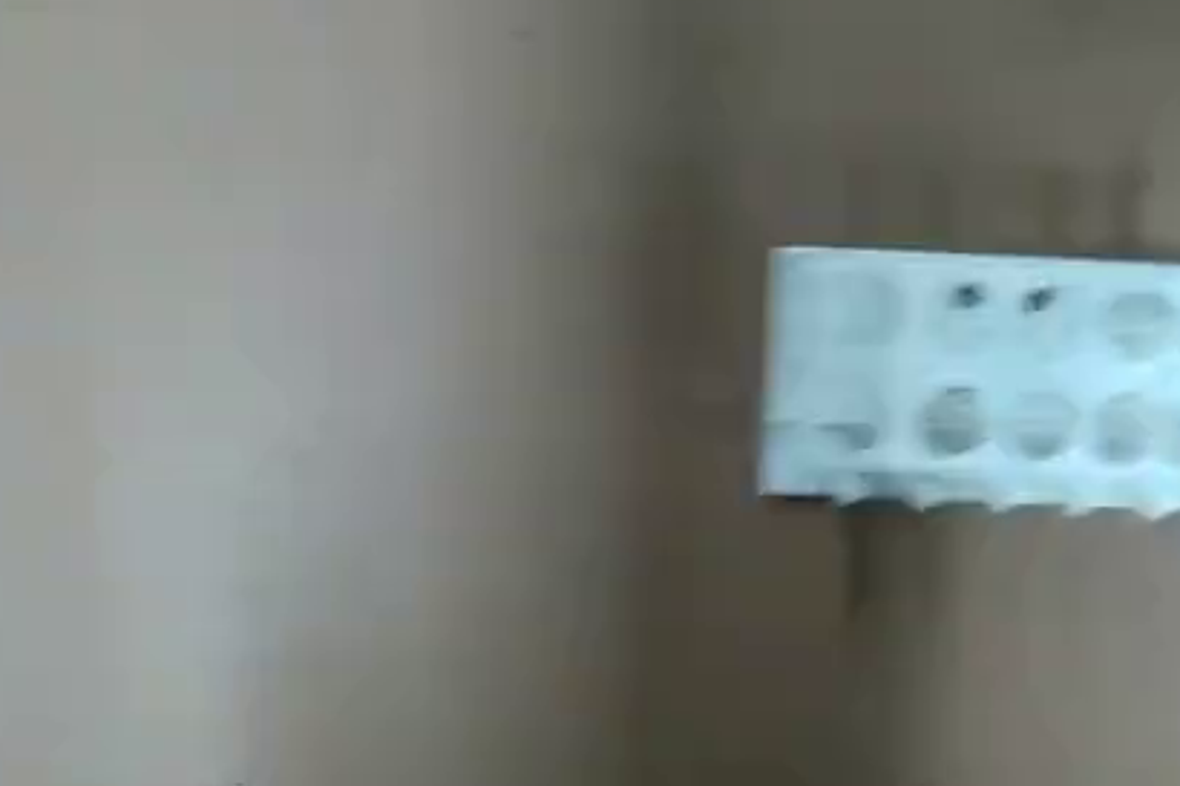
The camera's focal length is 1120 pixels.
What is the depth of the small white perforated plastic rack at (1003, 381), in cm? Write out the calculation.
True size ≈ 8.1 cm
Opposite edges: (1123, 506), (1135, 262)
Size in the image = √((1135 − 1123)² + (506 − 262)²) = 244 px
Depth = focal length × true size ÷ size in the image = 1120 × 8.1 ÷ 244 = 37.2 cm
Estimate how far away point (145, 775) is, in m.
0.497
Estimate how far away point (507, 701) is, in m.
0.489
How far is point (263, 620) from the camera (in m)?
0.481
